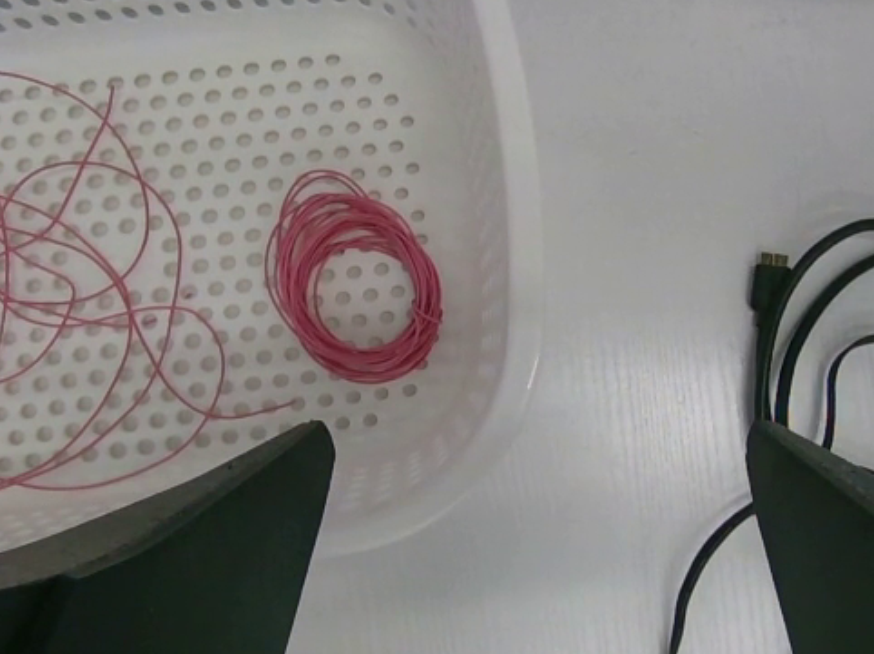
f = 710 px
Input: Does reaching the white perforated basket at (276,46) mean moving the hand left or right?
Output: left
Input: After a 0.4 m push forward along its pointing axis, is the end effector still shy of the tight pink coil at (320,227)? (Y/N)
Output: N
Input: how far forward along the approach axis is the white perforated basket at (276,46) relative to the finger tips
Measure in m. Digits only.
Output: 0.222
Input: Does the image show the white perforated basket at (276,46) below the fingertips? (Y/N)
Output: N
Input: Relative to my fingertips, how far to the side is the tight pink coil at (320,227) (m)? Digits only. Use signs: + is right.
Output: -0.094
